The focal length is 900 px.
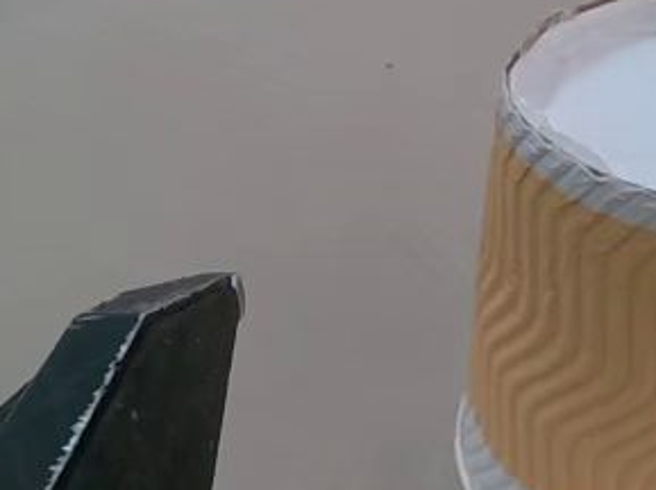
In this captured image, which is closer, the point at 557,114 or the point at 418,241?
the point at 557,114

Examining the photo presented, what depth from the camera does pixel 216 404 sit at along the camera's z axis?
0.324 feet

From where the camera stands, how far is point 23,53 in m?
0.296

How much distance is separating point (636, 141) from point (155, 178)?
0.155 metres

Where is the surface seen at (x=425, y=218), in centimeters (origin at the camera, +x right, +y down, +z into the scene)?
(2.4, -0.7, 22.3)

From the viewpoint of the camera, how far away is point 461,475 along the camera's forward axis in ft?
0.558

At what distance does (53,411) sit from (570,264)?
76 millimetres

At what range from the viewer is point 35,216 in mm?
238

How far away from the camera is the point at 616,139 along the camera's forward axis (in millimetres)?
117

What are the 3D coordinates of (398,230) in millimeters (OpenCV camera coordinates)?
(17, -4, 221)

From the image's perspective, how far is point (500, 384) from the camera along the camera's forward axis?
0.148 m

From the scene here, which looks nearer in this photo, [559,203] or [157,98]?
[559,203]

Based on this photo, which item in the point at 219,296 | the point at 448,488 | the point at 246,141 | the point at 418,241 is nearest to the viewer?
the point at 219,296

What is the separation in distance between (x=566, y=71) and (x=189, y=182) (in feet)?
0.439

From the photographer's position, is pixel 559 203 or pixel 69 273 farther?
pixel 69 273

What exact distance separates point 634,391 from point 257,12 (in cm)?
21.3

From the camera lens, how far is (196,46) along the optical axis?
290 millimetres

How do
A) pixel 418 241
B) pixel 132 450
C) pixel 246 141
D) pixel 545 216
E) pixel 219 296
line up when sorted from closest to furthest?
pixel 132 450, pixel 219 296, pixel 545 216, pixel 418 241, pixel 246 141

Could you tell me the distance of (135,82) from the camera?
0.279 metres

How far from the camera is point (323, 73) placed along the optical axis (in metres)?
0.273

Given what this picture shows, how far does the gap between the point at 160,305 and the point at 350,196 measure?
0.150 meters

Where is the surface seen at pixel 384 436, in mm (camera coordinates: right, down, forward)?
(11, 38, 178)
